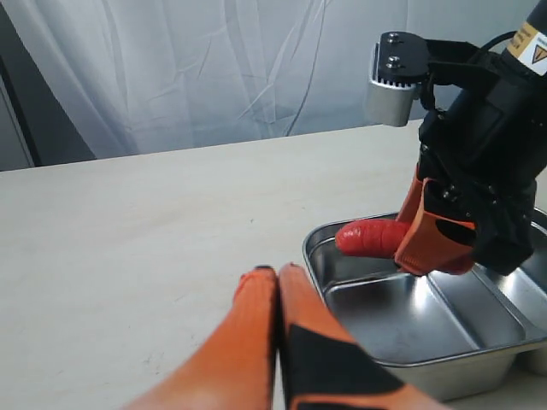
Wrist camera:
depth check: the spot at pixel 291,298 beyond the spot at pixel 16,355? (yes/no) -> No.
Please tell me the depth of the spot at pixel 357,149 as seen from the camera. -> 64.0 centimetres.
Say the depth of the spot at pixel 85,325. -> 36.3 centimetres.
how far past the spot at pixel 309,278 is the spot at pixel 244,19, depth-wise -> 36.3 centimetres.
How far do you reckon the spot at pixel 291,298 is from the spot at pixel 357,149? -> 56.5 centimetres.
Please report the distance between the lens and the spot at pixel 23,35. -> 64.7 centimetres.
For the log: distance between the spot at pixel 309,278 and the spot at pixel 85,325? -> 20.0 centimetres.
